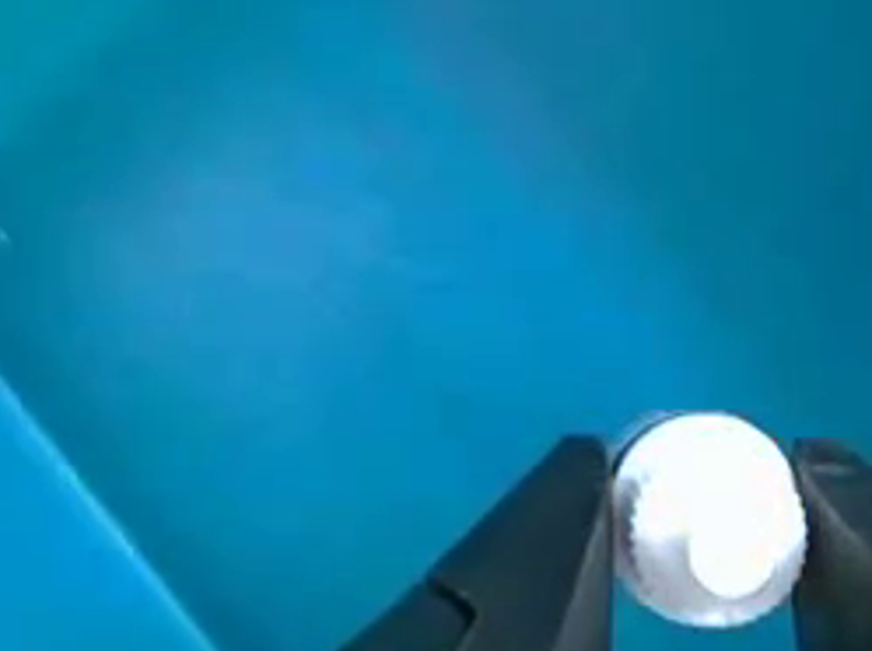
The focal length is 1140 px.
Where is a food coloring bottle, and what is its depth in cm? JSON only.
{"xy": [709, 512], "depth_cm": 9.2}
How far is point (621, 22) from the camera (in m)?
0.17
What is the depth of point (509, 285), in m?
0.17
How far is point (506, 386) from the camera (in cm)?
16.7
